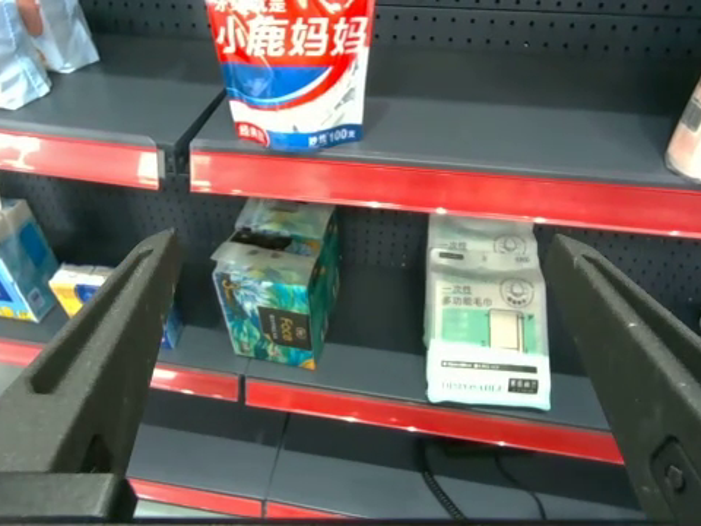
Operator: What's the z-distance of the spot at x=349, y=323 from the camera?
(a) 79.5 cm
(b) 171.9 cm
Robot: a
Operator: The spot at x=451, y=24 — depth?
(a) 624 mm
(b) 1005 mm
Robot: a
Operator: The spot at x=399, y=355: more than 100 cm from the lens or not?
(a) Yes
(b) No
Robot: b
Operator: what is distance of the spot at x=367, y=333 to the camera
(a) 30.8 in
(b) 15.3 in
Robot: a
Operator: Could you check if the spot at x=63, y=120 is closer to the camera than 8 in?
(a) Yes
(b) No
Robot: b
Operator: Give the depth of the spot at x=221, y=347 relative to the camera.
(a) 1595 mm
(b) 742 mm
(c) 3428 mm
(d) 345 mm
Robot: b
